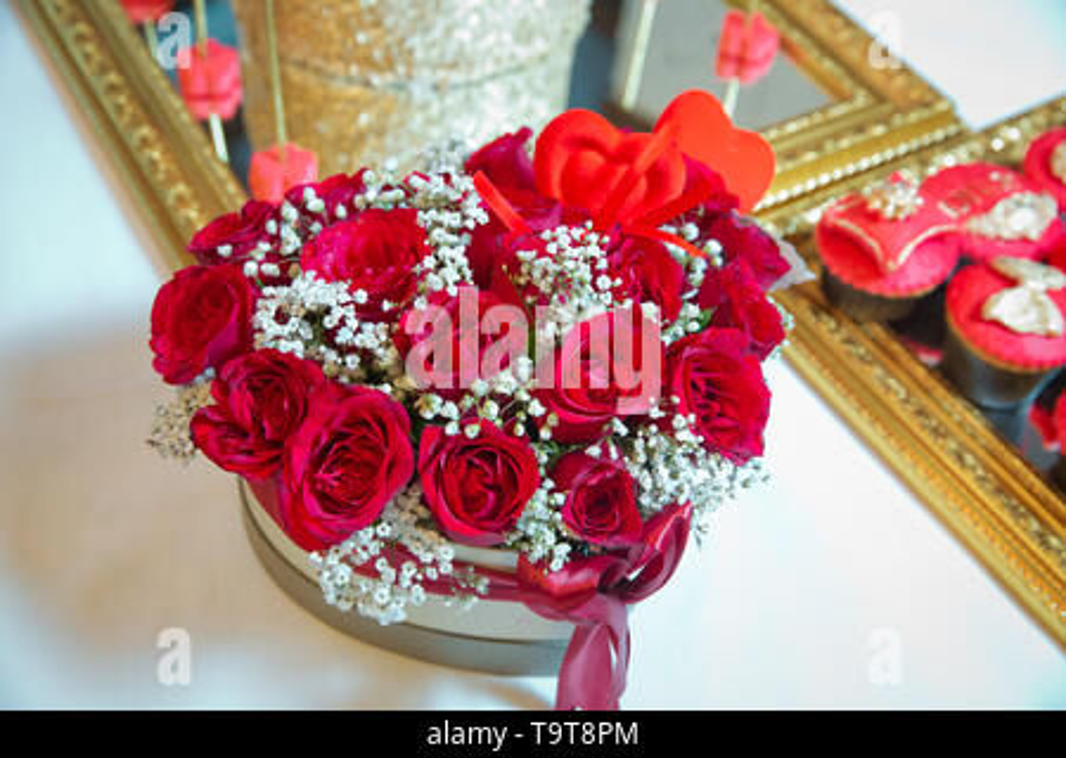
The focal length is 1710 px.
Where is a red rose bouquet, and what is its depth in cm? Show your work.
Pixel: (493, 368)
Edge pixels: (157, 429), (782, 316)
Size in the image = √((782 − 157)² + (429 − 316)²) = 635 px
Real size ≈ 26.9 cm
Distance = focal length × real size ÷ size in the image = 1710 × 26.9 ÷ 635 = 72.4 cm
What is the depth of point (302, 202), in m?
0.782
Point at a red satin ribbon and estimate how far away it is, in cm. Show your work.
Pixel: (576, 600)
Edge pixels: (259, 500), (657, 591)
Size in the image = √((657 − 259)² + (591 − 500)²) = 408 px
Real size ≈ 17.6 cm
Distance = focal length × real size ÷ size in the image = 1710 × 17.6 ÷ 408 = 73.8 cm
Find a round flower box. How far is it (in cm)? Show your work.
Pixel: (427, 621)
Edge pixels: (252, 545), (562, 657)
Size in the image = √((562 − 252)² + (657 − 545)²) = 330 px
Real size ≈ 15.2 cm
Distance = focal length × real size ÷ size in the image = 1710 × 15.2 ÷ 330 = 78.8 cm
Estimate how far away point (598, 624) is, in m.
0.746
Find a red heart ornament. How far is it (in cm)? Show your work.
Pixel: (605, 169)
Edge pixels: (536, 150), (683, 188)
Size in the image = √((683 − 536)² + (188 − 150)²) = 152 px
Real size ≈ 7.0 cm
Distance = focal length × real size ÷ size in the image = 1710 × 7.0 ÷ 152 = 78.8 cm
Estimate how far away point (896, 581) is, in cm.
88.4
